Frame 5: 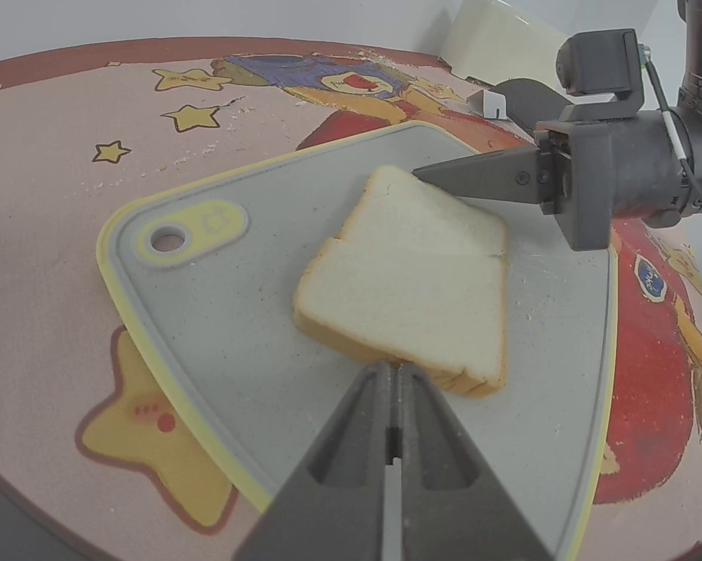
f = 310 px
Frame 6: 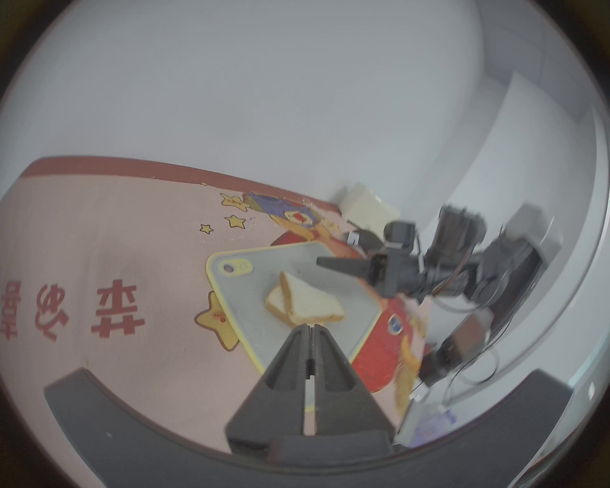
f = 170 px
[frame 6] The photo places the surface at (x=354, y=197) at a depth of 64.8 cm.
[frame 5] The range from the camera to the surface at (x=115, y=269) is 9.9 cm.
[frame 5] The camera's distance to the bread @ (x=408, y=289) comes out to 10.8 cm.
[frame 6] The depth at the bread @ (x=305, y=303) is 18.2 cm.
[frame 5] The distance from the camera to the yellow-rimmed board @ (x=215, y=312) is 10.3 cm.
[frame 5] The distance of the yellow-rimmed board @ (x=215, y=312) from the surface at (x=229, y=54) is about 30.2 cm.
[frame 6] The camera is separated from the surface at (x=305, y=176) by 57.0 cm.
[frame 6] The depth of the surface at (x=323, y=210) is 60.5 cm.
